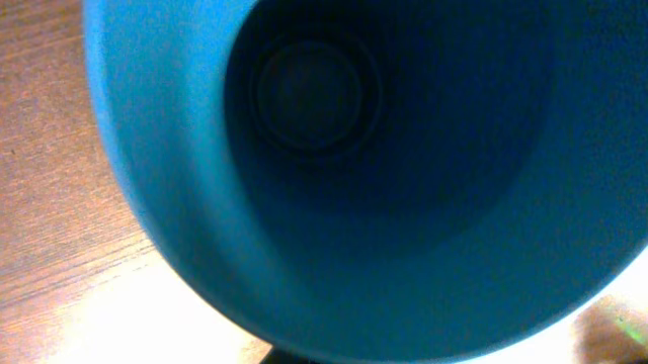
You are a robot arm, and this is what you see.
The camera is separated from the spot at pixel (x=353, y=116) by 22.1 centimetres.
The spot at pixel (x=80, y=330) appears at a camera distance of 27.5 centimetres.
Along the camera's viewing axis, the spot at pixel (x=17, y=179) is 23.3 centimetres out.
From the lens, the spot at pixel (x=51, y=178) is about 23.5 centimetres away.
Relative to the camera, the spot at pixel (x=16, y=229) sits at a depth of 24.3 centimetres.
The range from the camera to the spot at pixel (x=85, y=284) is 26.3 centimetres.
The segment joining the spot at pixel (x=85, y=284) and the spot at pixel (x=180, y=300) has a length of 7.5 centimetres.
